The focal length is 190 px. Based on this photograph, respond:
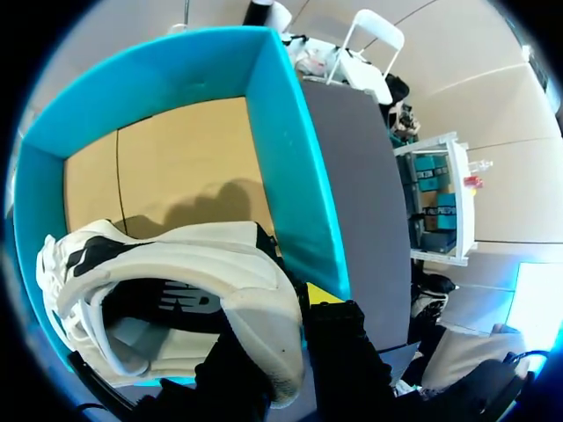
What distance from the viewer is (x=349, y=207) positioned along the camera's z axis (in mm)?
315

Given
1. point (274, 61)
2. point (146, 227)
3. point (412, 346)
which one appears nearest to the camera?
point (274, 61)

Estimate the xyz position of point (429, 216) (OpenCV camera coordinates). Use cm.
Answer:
(92.4, 0.4, 101.8)

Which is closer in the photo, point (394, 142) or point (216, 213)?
point (216, 213)

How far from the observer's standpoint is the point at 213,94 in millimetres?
204

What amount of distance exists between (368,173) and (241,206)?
24.6cm

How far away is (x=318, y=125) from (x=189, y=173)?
0.738 ft

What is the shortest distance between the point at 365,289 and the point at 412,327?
40.98 inches

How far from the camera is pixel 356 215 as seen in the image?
0.32m

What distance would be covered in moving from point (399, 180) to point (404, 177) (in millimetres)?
943

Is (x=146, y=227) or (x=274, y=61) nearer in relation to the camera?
(x=274, y=61)

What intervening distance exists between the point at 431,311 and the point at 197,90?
4.663 ft

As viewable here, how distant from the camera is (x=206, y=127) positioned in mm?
217

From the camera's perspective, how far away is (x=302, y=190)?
15.4 cm

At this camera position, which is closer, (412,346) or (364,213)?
(364,213)

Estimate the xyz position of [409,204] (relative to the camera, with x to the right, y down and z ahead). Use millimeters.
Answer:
(819, -84, 1133)

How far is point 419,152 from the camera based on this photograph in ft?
3.42

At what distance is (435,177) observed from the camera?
36.08 inches

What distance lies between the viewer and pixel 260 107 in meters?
0.19

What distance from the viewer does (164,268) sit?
6.3cm

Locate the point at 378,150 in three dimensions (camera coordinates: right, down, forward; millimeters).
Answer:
(183, -141, 353)

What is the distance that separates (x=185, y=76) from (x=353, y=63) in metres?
1.16

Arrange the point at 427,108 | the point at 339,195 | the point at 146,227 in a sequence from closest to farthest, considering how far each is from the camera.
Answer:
the point at 146,227 < the point at 339,195 < the point at 427,108
